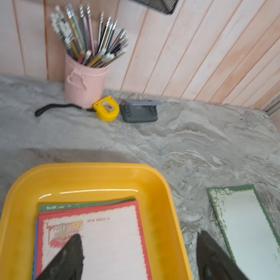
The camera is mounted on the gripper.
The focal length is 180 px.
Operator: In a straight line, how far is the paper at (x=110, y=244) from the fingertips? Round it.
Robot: Roughly 0.24 meters.
